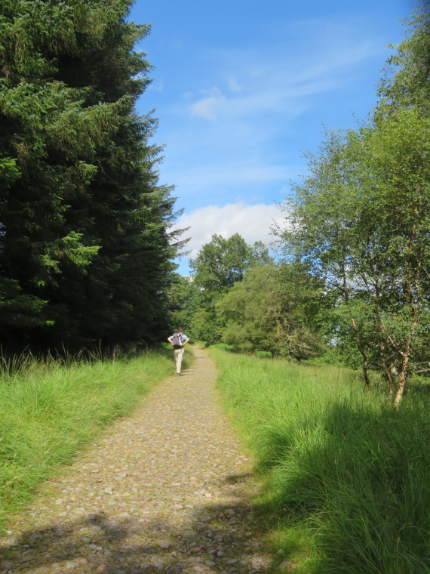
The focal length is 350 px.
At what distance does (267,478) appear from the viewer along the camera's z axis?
4.16 m

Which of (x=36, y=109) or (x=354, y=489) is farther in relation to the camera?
(x=36, y=109)

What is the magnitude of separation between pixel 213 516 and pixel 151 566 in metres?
0.98

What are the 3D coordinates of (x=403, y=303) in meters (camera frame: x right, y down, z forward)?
(5.43, 0.49, 10.05)

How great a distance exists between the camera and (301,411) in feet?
15.9

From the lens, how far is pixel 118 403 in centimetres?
730

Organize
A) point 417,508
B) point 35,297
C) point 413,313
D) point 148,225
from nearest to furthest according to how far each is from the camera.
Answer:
1. point 417,508
2. point 35,297
3. point 413,313
4. point 148,225

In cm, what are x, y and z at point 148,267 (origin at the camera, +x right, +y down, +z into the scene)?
(-333, -97, 1766)

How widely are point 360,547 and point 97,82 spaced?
1248cm

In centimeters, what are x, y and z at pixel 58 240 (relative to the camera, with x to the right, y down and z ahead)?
(-321, -95, 717)

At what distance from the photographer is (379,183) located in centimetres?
922

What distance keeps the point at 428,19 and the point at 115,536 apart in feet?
55.4

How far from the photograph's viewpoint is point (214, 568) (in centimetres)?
277

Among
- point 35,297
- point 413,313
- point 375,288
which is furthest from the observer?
point 375,288

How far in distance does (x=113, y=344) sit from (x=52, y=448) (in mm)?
11784

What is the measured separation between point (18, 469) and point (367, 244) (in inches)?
414

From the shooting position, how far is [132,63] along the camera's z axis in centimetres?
1245

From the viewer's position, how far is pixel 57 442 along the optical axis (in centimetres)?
471

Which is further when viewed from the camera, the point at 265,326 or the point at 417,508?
the point at 265,326

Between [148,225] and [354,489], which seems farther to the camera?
[148,225]

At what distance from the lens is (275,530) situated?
320 cm

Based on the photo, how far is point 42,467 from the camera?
4090 millimetres

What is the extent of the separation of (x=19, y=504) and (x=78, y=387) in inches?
145
